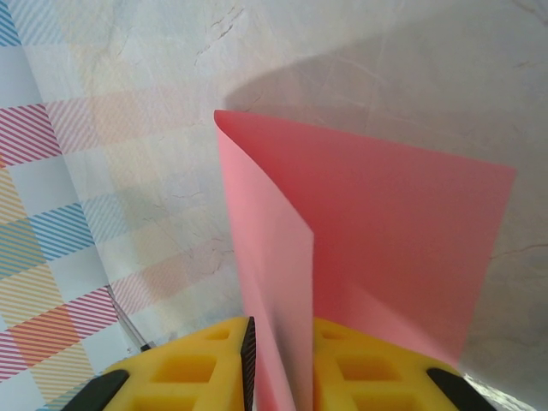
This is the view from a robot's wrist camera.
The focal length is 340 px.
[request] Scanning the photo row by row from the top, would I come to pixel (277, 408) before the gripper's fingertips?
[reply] No.
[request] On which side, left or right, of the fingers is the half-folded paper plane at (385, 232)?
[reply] Right, as far as I can tell.
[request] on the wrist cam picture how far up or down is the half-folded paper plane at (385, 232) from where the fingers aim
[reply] Just 2.6 cm up.
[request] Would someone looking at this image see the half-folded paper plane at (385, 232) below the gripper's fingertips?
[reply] No.
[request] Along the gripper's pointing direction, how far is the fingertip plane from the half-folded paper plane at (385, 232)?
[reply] 1.0 cm from the fingertips.
